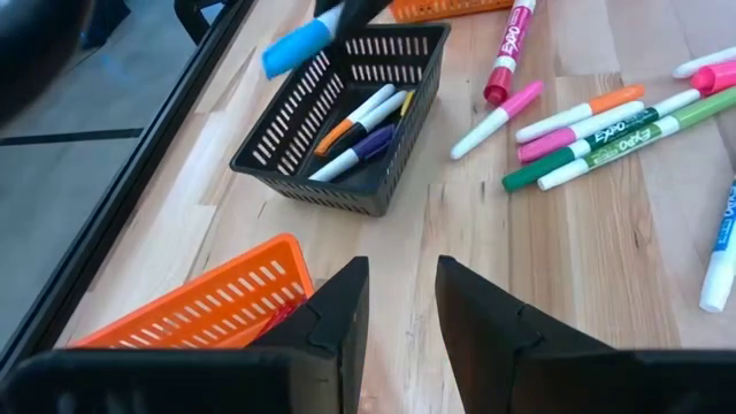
With the camera turned upside down around its lens axis, which side of the blue-capped marker at (300, 45) would the red marker at (497, 90) be on, left or right?
[a] left [b] right
[a] left
Which is horizontally closer to the left edge of the image, the red marker at (497, 90) or the blue-capped marker at (300, 45)?
[a] the red marker [b] the blue-capped marker
[b] the blue-capped marker
A rangefinder aimed at the blue-capped marker at (300, 45) accidentally measured the red marker at (497, 90) instead. Is the resulting reading for the blue-capped marker at (300, 45) too high or too low?
[a] too low [b] too high
[b] too high
To spot the green-and-white marker at (522, 177) near the beginning of an edge-to-edge sweep of the photo, should the sweep begin at the left or right edge?
[a] left [b] right
[b] right
Taking the top-left corner as the origin, which would have the maximum y pixel coordinate, the green-and-white marker at (522, 177) or the red marker at (497, 90)?
[a] the green-and-white marker [b] the red marker
[a] the green-and-white marker
If the gripper is at the image centre, which way, right or left, must it move in the image to get away from the green-and-white marker at (522, 177)?
[a] right [b] left
[b] left
